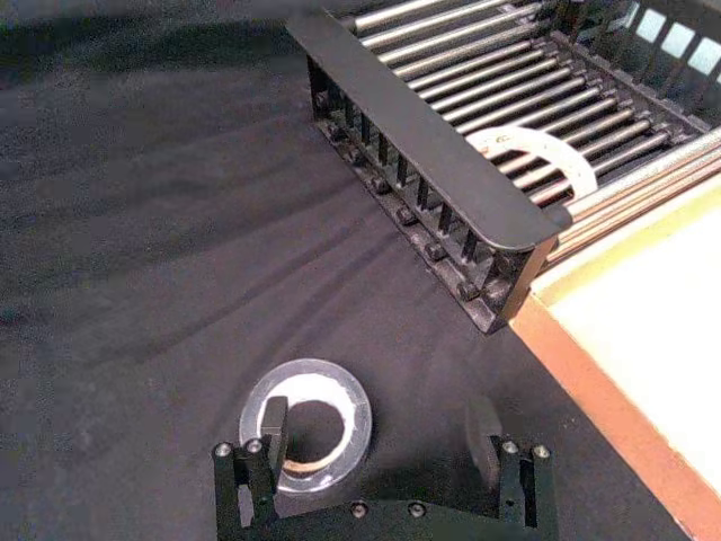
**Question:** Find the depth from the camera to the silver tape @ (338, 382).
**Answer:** about 21.0 centimeters

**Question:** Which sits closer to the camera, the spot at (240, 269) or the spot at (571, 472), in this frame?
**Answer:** the spot at (571, 472)

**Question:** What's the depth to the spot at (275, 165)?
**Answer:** about 33.0 centimeters

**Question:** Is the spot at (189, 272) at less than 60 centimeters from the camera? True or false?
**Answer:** true

